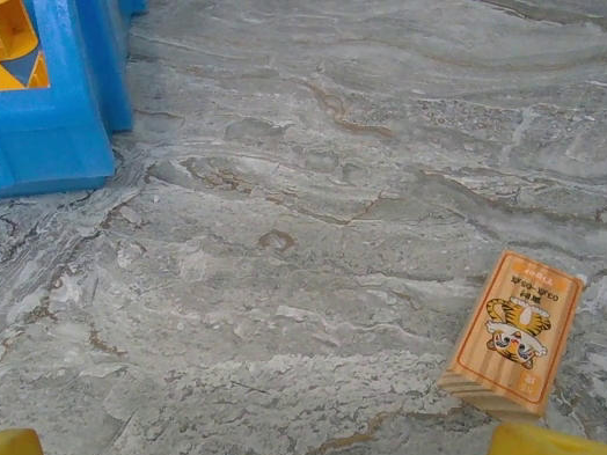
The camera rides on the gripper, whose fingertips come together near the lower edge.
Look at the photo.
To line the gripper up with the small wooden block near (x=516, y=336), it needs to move 0.083m to the right.
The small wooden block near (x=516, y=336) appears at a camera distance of 0.149m.
